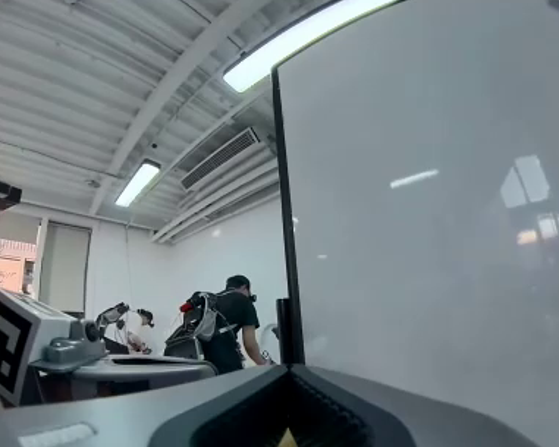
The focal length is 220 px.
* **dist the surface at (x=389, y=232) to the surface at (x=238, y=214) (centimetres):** 287
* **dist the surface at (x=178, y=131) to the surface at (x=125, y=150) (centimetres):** 56
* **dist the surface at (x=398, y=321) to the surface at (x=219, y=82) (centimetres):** 200
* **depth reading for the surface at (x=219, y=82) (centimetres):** 166
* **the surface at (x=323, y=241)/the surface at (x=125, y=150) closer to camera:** surface at (x=323, y=241)
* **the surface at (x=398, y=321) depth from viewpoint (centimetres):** 24
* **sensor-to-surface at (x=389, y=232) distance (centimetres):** 28
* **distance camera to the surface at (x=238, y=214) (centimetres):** 305
